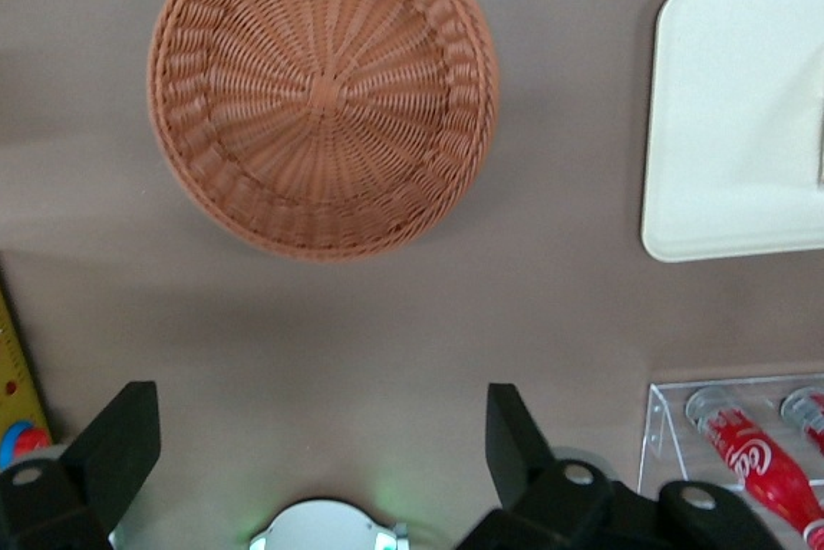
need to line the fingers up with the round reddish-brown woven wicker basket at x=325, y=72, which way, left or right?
left
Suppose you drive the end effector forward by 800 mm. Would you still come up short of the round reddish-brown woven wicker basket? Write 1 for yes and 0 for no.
0
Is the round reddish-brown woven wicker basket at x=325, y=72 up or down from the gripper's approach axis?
up
